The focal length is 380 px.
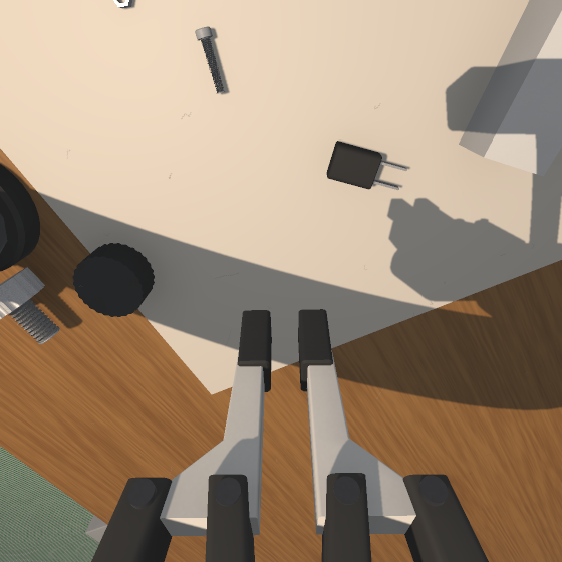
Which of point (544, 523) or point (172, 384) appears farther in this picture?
point (544, 523)

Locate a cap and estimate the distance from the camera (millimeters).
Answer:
(113, 279), 282 millimeters

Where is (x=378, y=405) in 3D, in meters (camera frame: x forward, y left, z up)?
(0.361, -0.093, -0.118)

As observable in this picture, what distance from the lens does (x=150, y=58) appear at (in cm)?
23.2

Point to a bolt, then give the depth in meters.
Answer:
(210, 56), 0.224 meters

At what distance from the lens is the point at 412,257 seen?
284 millimetres

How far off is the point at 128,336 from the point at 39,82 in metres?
0.20

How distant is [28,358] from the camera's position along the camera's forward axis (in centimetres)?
36.2

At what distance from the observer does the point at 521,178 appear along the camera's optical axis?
25.1cm

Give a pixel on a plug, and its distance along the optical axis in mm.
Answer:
(357, 166), 239 mm

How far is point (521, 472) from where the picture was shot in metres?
0.39

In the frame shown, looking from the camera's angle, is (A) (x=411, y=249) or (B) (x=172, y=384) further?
(B) (x=172, y=384)

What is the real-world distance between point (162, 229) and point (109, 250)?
4.1 centimetres

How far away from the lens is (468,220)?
26.7cm

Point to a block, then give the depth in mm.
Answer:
[524,95], 193 mm

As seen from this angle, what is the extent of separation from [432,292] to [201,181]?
19.3 cm

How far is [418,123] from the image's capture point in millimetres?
239

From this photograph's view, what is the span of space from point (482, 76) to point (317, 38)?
0.327 ft

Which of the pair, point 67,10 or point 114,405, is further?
point 114,405

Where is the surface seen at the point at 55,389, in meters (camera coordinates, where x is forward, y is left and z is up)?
(0.380, 0.225, -0.109)

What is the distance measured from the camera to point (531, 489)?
0.41 meters
